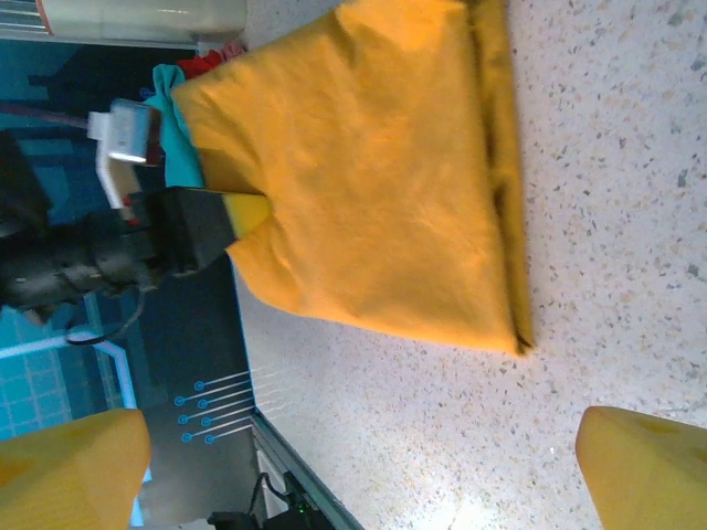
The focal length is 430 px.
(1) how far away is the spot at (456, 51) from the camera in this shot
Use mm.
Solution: roughly 197 mm
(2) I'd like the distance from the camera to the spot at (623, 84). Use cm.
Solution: roughly 15.8 cm
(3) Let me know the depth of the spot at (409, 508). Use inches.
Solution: roughly 14.0 in
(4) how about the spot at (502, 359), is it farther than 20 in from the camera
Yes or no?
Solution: no
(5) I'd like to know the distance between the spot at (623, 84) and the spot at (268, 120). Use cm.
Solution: roughly 22.4 cm
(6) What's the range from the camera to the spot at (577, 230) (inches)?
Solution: roughly 7.2 in
